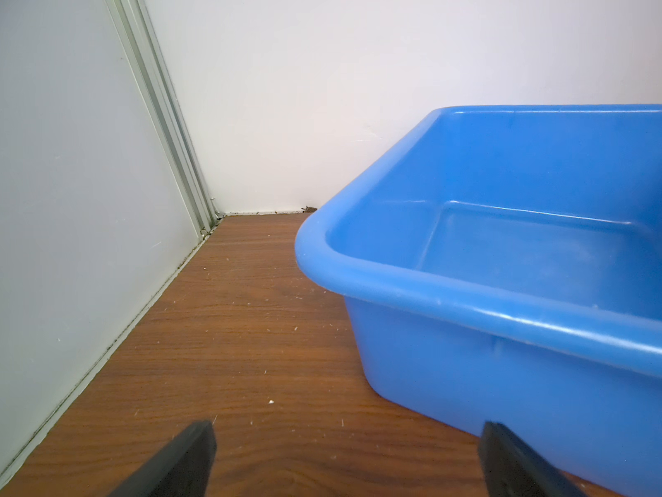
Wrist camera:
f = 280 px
* **the point at (x=123, y=34) or the point at (x=178, y=175) in front:** point at (x=123, y=34)
* **Euclidean the point at (x=485, y=317)–the point at (x=178, y=175) (centimeters):** 48.7
* **the point at (x=485, y=317)/the point at (x=304, y=249) closer to camera:** point at (x=485, y=317)
* **distance from camera to the point at (x=365, y=127) (centimeters):** 43.5
* **viewer distance to the point at (x=521, y=283) (centimeters):** 27.6
* **distance camera to the point at (x=658, y=258) (centimeters):** 28.4
